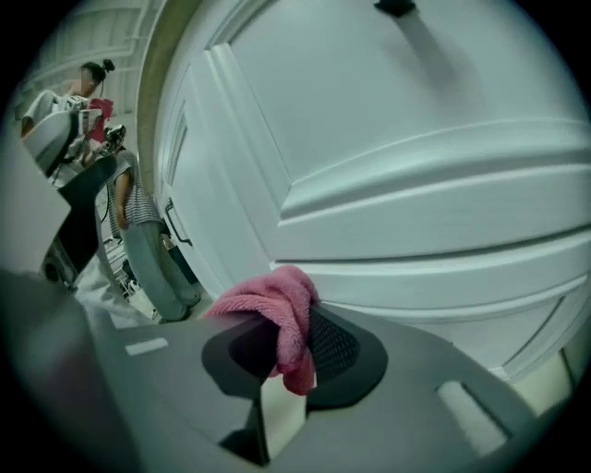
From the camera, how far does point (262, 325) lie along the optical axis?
72 mm

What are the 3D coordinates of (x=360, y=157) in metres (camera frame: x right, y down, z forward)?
(0.028, -0.034, 0.054)

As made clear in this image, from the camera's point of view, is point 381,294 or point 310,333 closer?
point 381,294

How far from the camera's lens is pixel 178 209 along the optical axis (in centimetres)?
24.4

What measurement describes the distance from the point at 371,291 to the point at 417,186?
2.39 inches

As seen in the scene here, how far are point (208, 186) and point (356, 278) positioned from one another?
0.157m

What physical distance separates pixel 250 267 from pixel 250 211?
0.073 m

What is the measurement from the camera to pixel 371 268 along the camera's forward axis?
0.230 ft

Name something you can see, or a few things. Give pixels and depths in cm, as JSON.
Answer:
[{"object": "bunched pink terry cloth", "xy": [278, 306], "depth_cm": 8.7}]

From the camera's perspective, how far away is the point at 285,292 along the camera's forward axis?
9.5 centimetres

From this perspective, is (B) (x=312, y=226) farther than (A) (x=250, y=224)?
No

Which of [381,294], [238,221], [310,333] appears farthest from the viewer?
[238,221]

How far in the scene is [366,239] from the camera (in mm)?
65

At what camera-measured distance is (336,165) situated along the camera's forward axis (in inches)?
2.44

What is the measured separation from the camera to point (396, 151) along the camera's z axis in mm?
45

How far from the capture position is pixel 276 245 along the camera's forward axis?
0.106 metres

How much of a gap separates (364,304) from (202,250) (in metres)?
0.290

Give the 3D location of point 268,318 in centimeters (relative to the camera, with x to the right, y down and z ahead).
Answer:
(-1.8, 5.3, 8.0)
